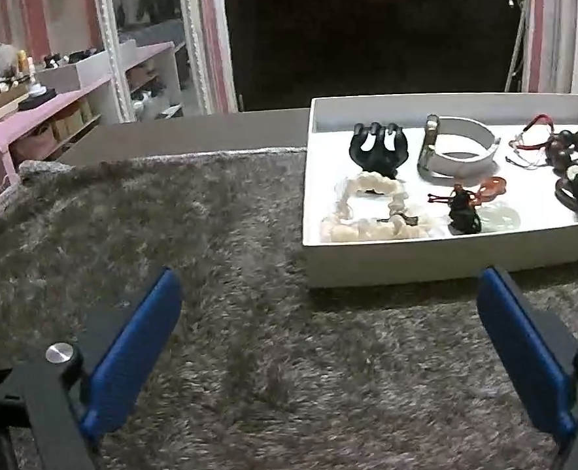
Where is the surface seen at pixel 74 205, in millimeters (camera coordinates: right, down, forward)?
(-201, -20, 341)

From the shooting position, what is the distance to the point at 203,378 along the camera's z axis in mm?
191

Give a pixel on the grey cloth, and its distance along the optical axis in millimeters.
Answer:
(262, 401), 179 millimeters

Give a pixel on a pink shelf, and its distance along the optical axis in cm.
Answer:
[20, 133], 99.0 cm

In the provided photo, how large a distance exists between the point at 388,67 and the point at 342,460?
186.8 cm

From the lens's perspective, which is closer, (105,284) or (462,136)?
(105,284)

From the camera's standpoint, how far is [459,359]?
18.2cm

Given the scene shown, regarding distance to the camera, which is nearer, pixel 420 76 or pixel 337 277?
pixel 337 277

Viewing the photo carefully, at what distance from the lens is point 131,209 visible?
326 mm

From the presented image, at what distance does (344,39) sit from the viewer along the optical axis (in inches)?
66.21

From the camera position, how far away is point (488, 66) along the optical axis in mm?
1669

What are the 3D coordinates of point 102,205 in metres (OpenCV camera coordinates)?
(-0.168, -0.021, 0.336)

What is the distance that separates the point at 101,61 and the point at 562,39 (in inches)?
76.98

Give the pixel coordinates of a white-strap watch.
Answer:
[458, 149]

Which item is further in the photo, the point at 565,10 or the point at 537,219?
the point at 565,10

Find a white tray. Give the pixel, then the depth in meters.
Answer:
(510, 253), 0.211 meters

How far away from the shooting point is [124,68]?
160.6cm

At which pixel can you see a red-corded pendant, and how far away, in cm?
[475,199], 27.6 cm

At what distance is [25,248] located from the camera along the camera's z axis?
289mm

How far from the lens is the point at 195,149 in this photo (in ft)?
1.38

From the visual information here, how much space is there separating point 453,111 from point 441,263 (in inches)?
9.67

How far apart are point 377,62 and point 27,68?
1567 millimetres

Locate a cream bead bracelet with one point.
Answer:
[367, 214]
